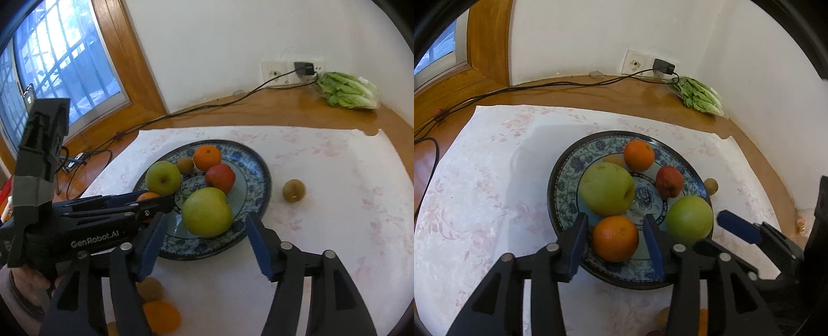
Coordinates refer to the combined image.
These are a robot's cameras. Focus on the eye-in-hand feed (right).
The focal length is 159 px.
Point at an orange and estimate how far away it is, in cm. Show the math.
Location: (615, 238)
Edge pixels: (591, 240), (639, 237)
Apparent span = sqrt((639 - 591)^2 + (240 - 237)^2) = 48 px
Real span ≈ 3.3 cm
Depth = focal length * real span / apparent span = 159 * 3.3 / 48 = 10.9 cm
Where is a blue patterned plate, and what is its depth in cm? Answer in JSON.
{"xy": [569, 165], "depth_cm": 15.2}
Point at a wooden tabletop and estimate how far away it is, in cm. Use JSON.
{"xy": [595, 95], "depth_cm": 30.4}
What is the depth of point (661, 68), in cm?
39.2
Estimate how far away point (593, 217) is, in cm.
13.5
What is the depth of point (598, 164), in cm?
12.4
